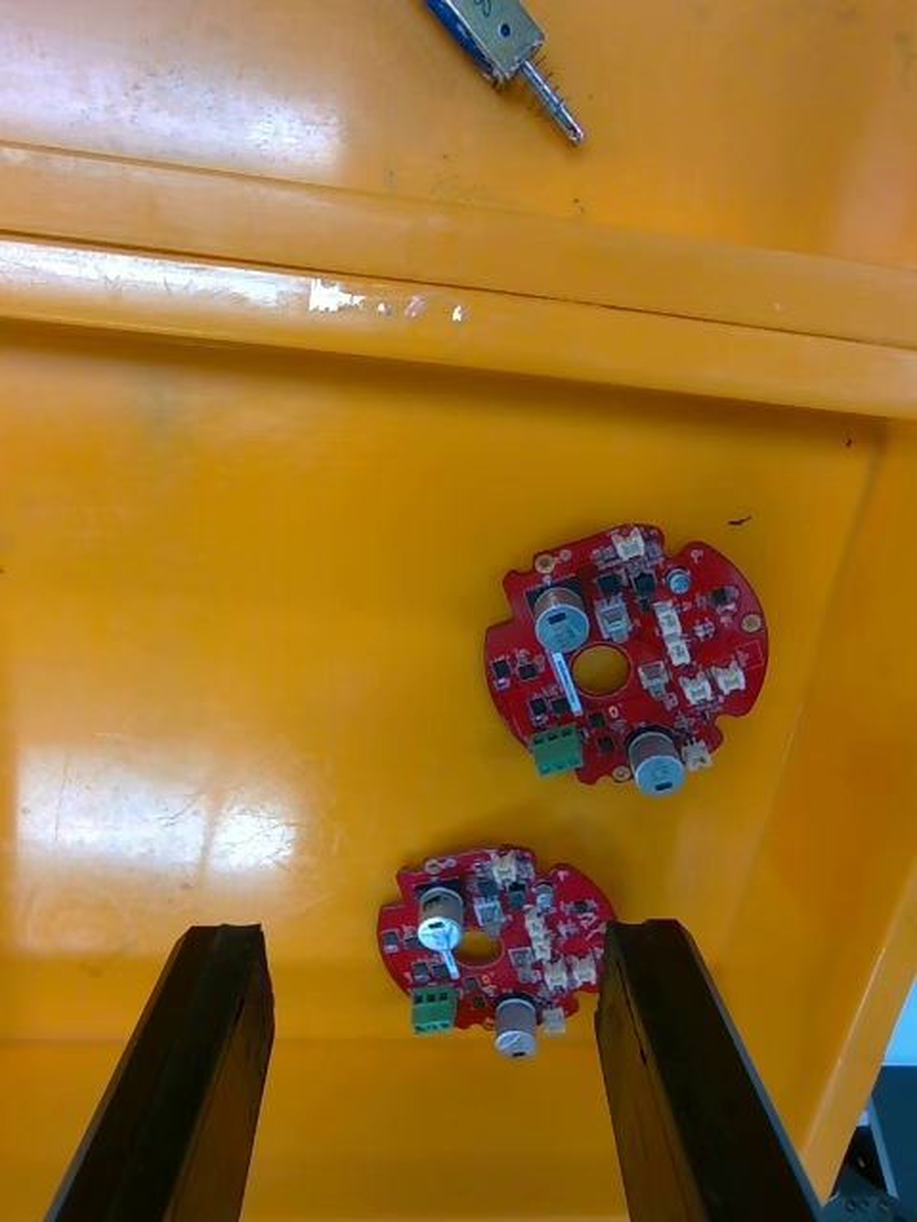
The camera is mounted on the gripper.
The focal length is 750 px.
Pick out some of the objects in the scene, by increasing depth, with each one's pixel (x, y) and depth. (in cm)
red circuit board: [696, 648], 24.1 cm
red circuit board: [501, 888], 27.2 cm

